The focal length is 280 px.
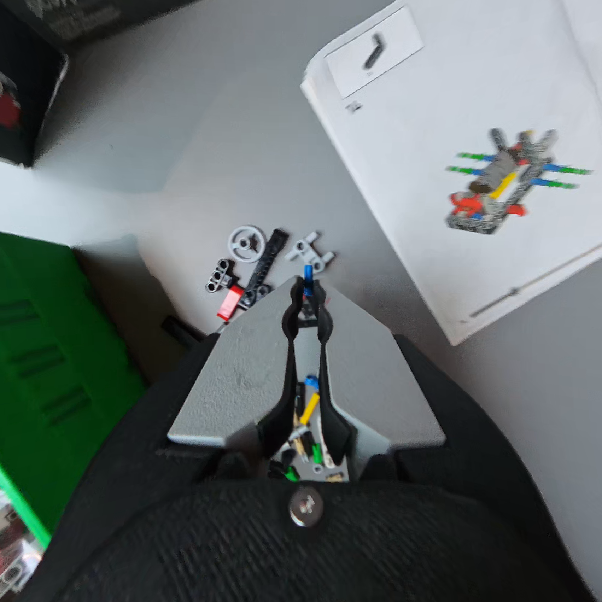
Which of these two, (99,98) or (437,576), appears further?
(99,98)

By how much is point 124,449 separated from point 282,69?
20.3 cm

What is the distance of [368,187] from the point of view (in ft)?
0.586

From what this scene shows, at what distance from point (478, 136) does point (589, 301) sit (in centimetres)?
13.2

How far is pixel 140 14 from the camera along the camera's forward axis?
164 millimetres

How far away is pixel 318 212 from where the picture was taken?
18.2 centimetres

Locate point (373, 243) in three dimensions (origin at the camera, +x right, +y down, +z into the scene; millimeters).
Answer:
(48, -37, 184)

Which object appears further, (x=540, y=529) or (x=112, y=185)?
(x=112, y=185)

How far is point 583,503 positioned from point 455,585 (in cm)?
27.3

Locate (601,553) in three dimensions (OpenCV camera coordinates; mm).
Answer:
(231, 193, 207)

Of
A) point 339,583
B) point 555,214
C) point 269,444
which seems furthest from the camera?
point 555,214

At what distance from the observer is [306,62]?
0.559 feet

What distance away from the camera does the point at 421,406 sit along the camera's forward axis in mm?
70

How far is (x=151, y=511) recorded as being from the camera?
0.049 meters

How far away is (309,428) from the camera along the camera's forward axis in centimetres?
19.8

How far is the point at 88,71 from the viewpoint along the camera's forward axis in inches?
6.85

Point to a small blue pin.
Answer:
(308, 279)

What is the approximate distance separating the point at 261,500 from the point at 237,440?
0.016 meters
